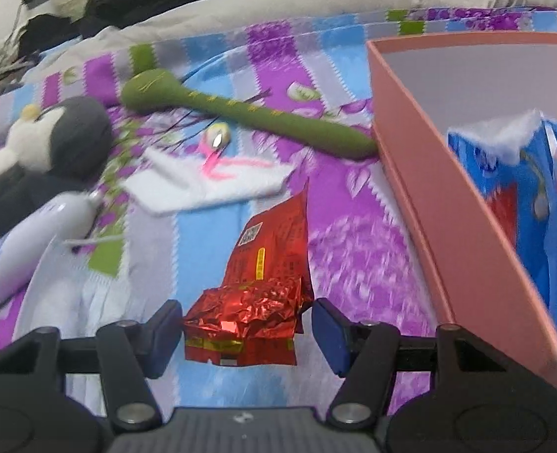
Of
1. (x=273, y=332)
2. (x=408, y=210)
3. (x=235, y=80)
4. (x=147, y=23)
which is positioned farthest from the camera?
(x=147, y=23)

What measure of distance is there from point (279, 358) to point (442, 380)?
76 mm

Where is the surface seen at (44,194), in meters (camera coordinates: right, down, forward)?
(-0.282, -0.038, 0.380)

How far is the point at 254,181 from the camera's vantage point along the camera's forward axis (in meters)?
0.361

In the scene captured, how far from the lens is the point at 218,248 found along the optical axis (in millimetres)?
318

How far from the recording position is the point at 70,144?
15.24 inches

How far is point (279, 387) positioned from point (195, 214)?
0.194 metres

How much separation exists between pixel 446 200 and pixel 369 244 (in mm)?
90

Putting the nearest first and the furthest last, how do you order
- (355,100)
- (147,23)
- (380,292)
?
(380,292) → (355,100) → (147,23)

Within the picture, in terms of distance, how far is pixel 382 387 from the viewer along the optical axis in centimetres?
6.6

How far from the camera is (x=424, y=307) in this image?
22.6cm

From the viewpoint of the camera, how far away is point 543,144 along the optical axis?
168 mm

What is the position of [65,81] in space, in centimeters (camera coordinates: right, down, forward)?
(-40.4, -27.8, 57.9)

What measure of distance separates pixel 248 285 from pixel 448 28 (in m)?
0.608

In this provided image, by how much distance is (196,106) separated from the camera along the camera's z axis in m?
0.483

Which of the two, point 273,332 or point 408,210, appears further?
point 408,210

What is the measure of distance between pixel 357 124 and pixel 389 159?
0.364 ft

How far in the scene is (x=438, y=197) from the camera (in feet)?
0.659

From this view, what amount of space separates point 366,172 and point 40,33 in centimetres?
179.5

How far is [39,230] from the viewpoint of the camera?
32.9 cm

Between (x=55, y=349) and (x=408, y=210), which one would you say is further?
(x=408, y=210)

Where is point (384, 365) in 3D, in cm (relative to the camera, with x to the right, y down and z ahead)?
(2.4, 3.0, 7.4)

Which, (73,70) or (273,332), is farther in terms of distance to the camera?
(73,70)
